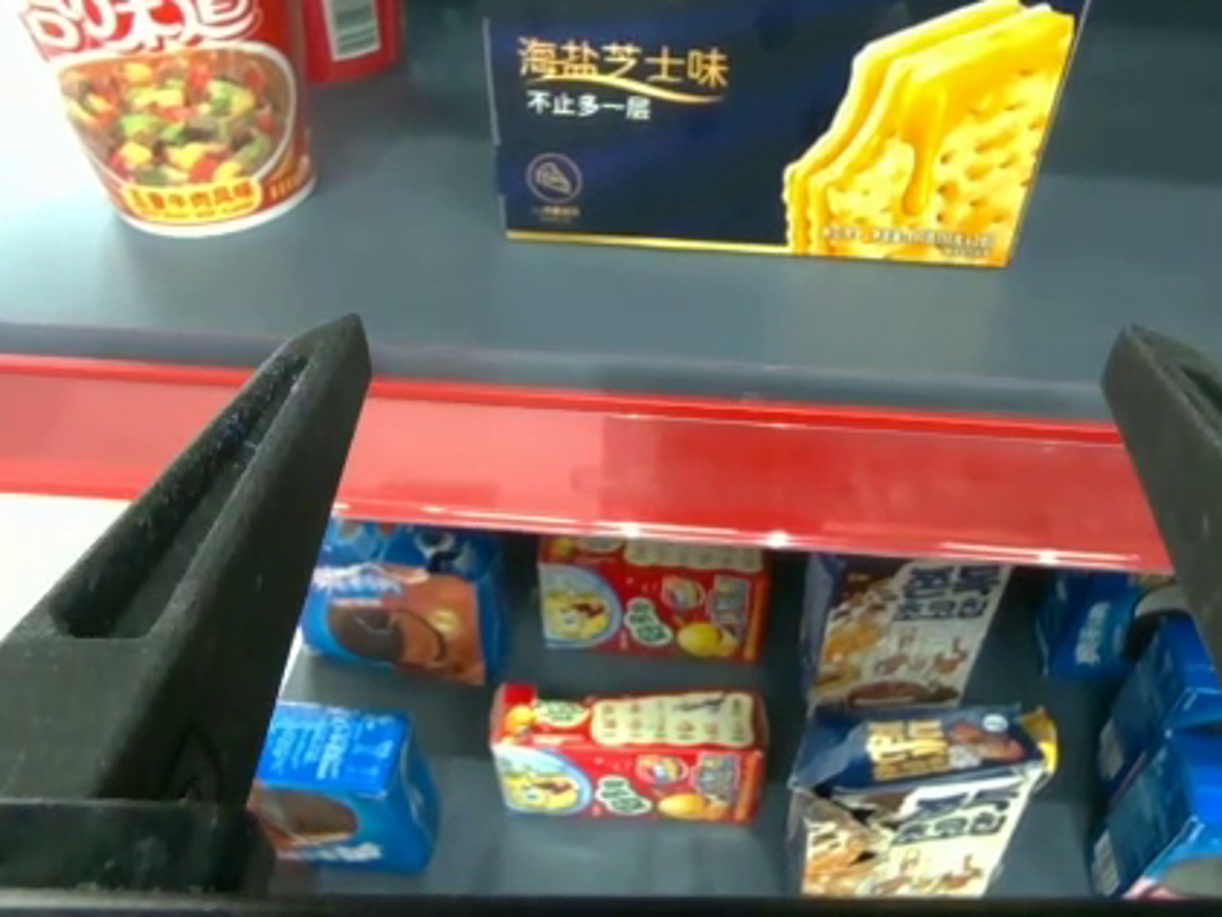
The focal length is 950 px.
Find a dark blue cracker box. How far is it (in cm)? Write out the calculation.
Location: (788, 68)
Edge pixels: (489, 69), (1066, 69)
Size in pixels = 1066 − 489 = 577 px
True size ≈ 15.1 cm
Distance from the camera = focal length × true size ÷ size in pixels = 950 × 15.1 ÷ 577 = 24.9 cm
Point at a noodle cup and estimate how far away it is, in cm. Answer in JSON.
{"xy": [152, 47], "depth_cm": 25.1}
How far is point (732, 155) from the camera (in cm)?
26.4
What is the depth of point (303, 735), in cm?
48.8
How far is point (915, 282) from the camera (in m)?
0.270
